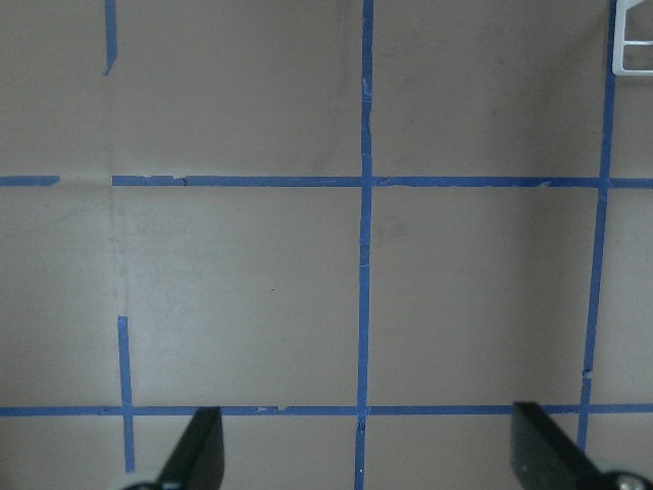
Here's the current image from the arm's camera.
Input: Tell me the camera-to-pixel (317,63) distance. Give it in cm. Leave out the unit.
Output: 45.5
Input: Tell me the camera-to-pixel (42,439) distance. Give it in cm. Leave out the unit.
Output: 49.8
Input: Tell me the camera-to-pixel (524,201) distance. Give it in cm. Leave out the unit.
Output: 47.5
